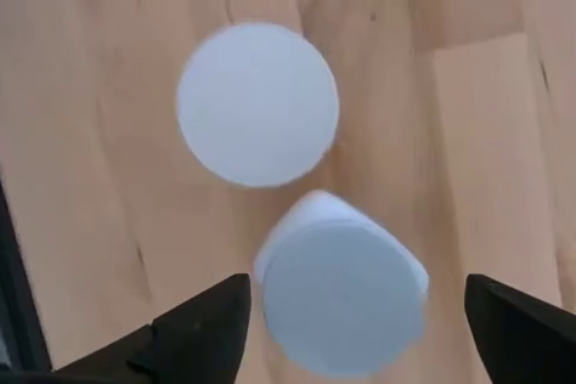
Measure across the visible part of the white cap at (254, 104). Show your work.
Physical size: about 4.4 cm
Edge pixels: (176, 104), (338, 104)
Apparent size = 338 - 176 = 162 px
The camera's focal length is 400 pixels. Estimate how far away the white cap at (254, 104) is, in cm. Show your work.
Distance = focal length * physical size / apparent size = 400 * 4.4 / 162 = 10.9 cm
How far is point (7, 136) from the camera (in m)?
0.177
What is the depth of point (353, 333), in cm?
9.0
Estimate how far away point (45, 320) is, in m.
0.186
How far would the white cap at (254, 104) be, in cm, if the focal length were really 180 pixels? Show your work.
Distance = focal length * physical size / apparent size = 180 * 4.4 / 162 = 4.9 cm
